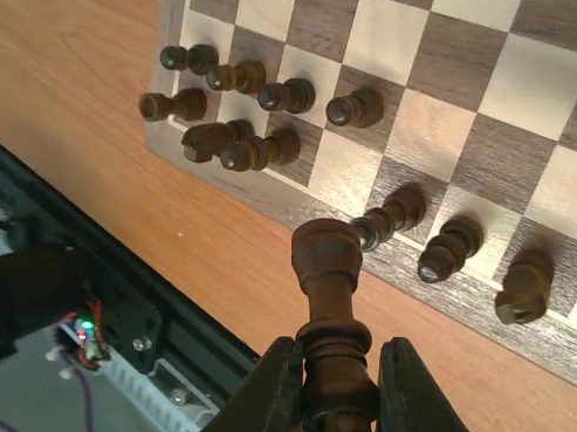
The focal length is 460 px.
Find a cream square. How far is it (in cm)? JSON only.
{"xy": [389, 26], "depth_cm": 18.2}
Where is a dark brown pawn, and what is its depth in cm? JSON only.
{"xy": [359, 108], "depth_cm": 17.9}
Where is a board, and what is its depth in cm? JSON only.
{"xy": [542, 77], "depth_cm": 16.0}
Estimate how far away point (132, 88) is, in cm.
29.9
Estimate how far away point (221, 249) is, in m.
0.29
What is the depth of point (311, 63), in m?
0.20
